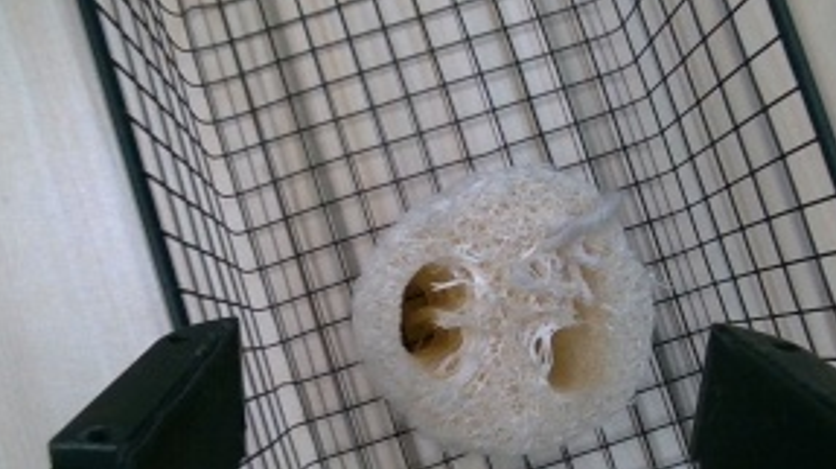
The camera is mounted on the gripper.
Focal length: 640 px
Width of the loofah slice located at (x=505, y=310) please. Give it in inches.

About 2.4 inches.

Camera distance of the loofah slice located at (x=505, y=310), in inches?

About 5.1 inches.

